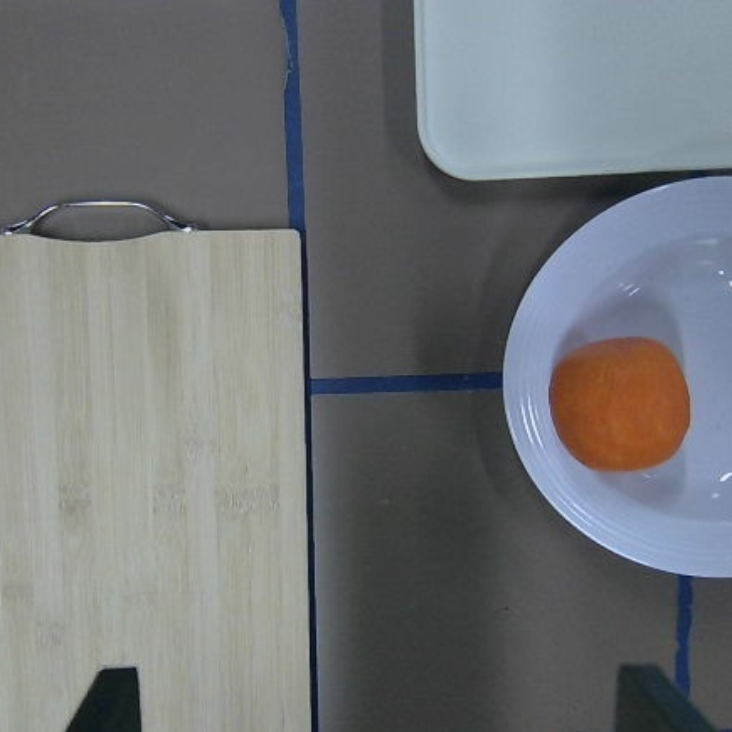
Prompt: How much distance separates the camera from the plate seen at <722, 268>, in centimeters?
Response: The depth of the plate seen at <722, 268> is 45.4 cm.

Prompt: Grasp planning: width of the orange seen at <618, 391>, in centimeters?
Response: The span of the orange seen at <618, 391> from edge to edge is 7.7 cm.

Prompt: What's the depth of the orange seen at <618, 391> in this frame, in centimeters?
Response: In camera coordinates, the orange seen at <618, 391> has a depth of 44.4 cm.

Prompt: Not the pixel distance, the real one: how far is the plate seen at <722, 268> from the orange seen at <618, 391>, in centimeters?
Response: Between the plate seen at <722, 268> and the orange seen at <618, 391>, the distance is 9.7 cm.

